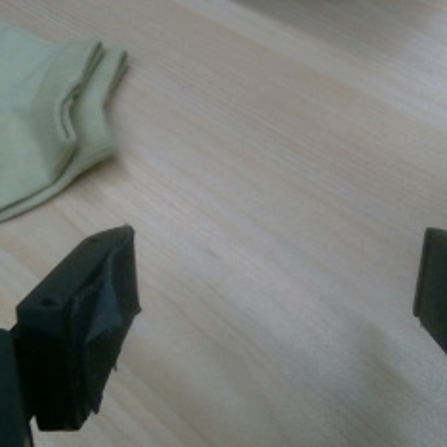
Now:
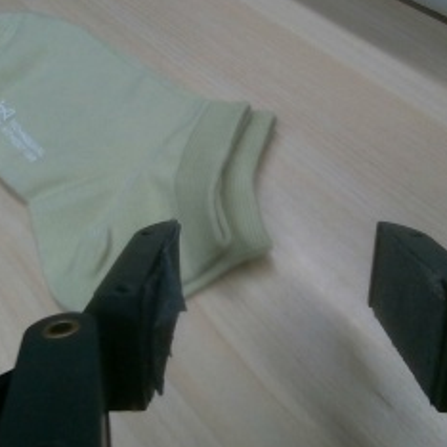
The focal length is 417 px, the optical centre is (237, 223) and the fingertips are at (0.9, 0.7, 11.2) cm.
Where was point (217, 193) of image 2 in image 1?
[66, 107]
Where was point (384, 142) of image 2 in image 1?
[223, 66]
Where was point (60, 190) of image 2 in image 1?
out of view
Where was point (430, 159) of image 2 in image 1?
[262, 75]
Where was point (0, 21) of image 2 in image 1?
out of view
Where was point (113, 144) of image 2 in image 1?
out of view
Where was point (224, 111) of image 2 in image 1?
[77, 48]
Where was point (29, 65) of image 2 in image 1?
out of view
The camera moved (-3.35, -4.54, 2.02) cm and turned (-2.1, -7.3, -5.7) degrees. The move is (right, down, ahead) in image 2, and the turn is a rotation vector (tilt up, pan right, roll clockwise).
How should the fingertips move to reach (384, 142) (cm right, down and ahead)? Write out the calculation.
Same point in image 1: (223, 66)
Lens distortion: small
With the camera's turn undone = (223, 66) rotated by (2.1, 7.3, 5.7) degrees = (293, 49)
Shift in y = 49 - 142 = -93 px
Pixels from centre = 49 - 223 = -174 px
Depth = (focal length * move down - pixels from centre * move ahead) / shift = (417 * (-4.54) - (-174) * 2.02) / (-93) = (-1893.18 - (-351.48)) / (-93) = -1541.7 / (-93) = 16.6 cm
Right of the camera = (x - centre x) * depth / focal length = (384 - 237) * 16.6 / 417 = 5.9 cm
Down from the camera = (y - centre y) * depth / focal length = (142 - 223) * 16.6 / 417 = -3.2 cm
From the fingertips = (right, down, depth) - fingertips = (5.9, -3.2, 16.6) - (0.9, 0.7, 11.2) = (5.0, -3.9, 5.4) cm
Would closing now pinch that exact spot? no
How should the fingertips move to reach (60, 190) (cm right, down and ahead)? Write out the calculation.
Same point in image 1: out of view, so can't triangulate
Depth by eye: about 16.9 cm
Right of the camera = (x - centre x) * depth / focal length = (60 - 237) * 16.9 / 417 = -7.2 cm
Down from the camera = (y - centre y) * depth / focal length = (190 - 223) * 16.9 / 417 = -1.3 cm
From the fingertips = (right, down, depth) - fingertips = (-7.2, -1.3, 16.9) - (0.9, 0.7, 11.2) = (-8.1, -2.0, 5.7) cm
Would closing now pinch that exact spot? no
